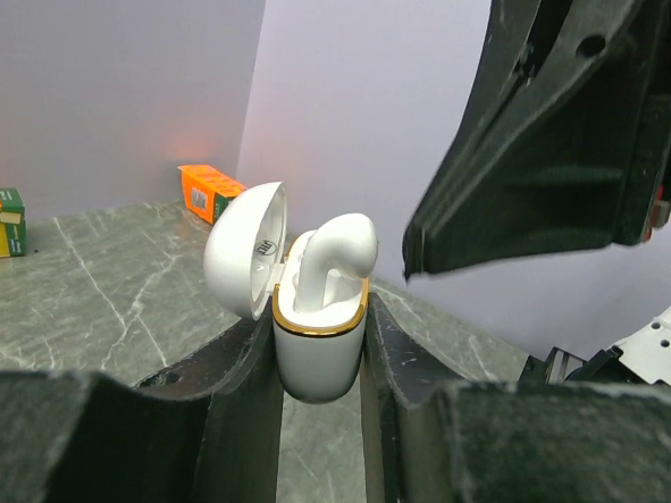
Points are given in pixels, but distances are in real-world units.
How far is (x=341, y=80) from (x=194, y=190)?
0.34 meters

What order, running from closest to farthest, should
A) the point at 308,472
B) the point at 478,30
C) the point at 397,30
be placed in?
the point at 308,472 < the point at 478,30 < the point at 397,30

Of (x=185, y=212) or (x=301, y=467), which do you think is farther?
(x=185, y=212)

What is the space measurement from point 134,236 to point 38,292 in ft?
0.63

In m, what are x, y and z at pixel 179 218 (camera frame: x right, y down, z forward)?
(-0.282, -0.060, 0.810)

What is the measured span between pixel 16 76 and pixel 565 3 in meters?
0.68

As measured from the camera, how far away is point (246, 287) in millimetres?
102

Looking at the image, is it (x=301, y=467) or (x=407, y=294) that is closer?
(x=301, y=467)

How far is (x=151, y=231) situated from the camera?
0.74m

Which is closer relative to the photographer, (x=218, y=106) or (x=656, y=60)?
(x=656, y=60)

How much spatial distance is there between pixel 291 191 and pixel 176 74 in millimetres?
297

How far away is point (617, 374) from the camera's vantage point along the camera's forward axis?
1.274ft

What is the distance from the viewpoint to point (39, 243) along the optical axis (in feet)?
2.06

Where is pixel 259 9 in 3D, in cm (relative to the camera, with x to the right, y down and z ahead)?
(-14.4, -45.8, 83.4)

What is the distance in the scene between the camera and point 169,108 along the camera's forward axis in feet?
2.58

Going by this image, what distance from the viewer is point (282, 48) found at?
841 mm

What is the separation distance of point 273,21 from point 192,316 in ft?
1.93

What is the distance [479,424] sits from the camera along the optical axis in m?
0.03

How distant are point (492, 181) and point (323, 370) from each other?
0.228ft

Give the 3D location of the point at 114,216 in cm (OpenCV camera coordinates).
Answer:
(-37.5, -6.0, 75.6)

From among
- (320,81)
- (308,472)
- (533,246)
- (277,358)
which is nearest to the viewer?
(277,358)

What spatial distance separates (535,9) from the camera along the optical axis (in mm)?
140

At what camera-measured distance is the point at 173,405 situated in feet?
0.15
